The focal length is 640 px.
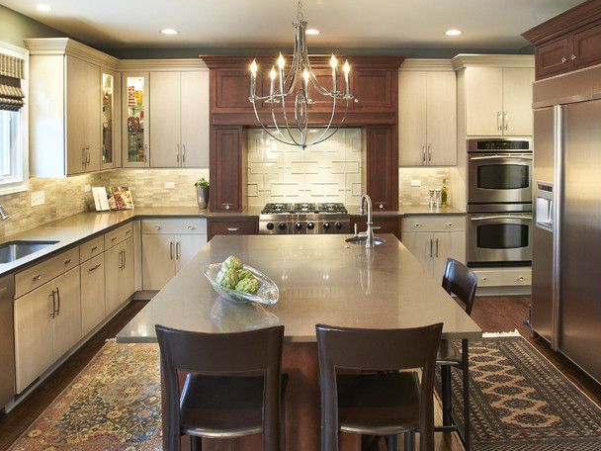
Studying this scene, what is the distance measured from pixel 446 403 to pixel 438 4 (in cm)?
309

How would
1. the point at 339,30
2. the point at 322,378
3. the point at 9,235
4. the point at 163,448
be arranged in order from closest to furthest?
1. the point at 322,378
2. the point at 163,448
3. the point at 9,235
4. the point at 339,30

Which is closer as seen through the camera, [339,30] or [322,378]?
[322,378]

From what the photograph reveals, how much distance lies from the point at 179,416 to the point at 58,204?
4112mm

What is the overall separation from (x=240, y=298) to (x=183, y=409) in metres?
0.57

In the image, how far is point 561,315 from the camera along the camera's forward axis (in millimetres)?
4400

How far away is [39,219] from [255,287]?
3443 millimetres

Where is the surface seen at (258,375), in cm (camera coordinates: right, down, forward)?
(-16, 58, 250)

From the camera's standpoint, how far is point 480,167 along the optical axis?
21.0 feet

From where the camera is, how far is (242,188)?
663cm

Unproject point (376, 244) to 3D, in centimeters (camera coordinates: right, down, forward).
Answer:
(51, 13, 424)

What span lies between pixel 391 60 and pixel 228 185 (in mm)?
2080

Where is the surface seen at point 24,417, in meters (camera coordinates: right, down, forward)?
(-1.57, 1.10, 3.70)

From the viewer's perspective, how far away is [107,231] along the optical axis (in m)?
5.44

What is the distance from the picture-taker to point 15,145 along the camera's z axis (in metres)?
5.11

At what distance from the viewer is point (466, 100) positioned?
639 centimetres

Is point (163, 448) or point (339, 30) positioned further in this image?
point (339, 30)

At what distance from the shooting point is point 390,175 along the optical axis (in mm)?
6537

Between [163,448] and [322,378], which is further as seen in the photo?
[163,448]

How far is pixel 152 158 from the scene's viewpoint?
21.9ft

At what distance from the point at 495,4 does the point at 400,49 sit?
2021 mm

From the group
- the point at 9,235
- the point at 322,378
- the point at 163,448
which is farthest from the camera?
the point at 9,235

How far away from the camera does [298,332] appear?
2317mm
